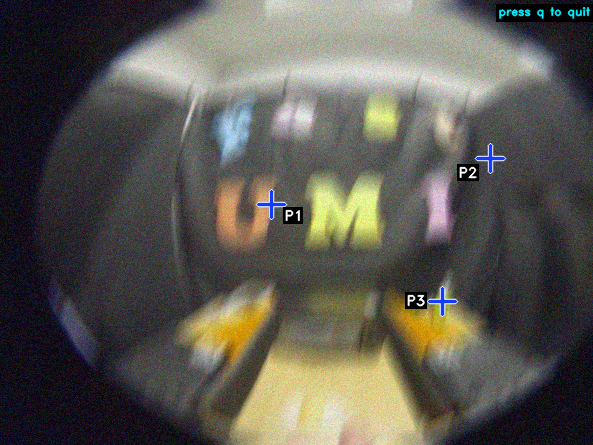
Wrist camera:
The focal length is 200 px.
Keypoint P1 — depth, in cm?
92.3 cm

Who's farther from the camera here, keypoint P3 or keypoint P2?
keypoint P2

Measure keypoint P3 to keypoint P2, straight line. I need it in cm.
109.1 cm

